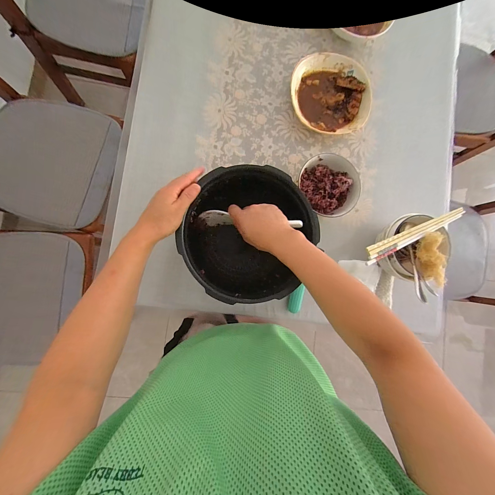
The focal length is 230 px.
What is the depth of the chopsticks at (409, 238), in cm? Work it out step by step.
Edges: (368, 256), (463, 208)
Actual span ≈ 21.9 cm
Apparent span = √((463 - 368)² + (256 - 208)²) = 106 px
Distance from the camera = focal length · actual span / apparent span = 230 · 21.9 / 106 = 47.5 cm
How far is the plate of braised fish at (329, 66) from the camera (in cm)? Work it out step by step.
Edges: (331, 52), (331, 135)
Actual span ≈ 19.8 cm
Apparent span = 135 - 52 = 83 px
Distance from the camera = focal length · actual span / apparent span = 230 · 19.8 / 83 = 54.9 cm
